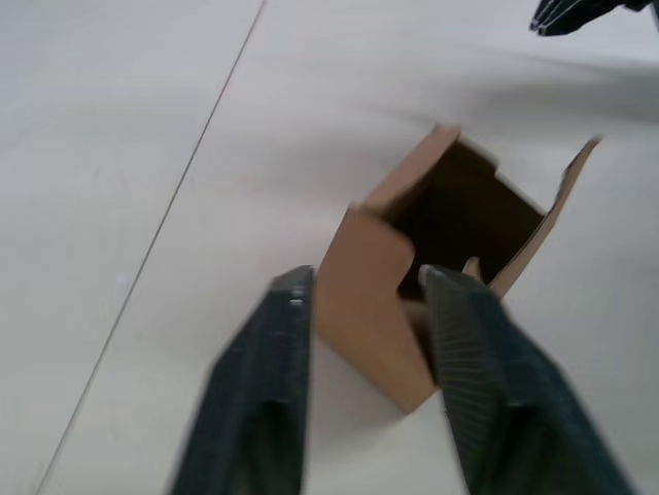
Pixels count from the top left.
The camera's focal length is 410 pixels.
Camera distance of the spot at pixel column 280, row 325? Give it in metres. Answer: That's 0.069 m.
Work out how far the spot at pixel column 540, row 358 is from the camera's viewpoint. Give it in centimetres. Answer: 6.5 cm or so.
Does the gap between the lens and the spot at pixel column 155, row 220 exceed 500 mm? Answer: no
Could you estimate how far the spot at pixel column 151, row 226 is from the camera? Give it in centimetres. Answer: Its depth is about 25.8 cm.
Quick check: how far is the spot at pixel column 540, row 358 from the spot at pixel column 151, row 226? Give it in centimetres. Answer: It's about 24.5 cm.
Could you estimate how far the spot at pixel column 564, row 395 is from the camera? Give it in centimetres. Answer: About 6.2 cm.
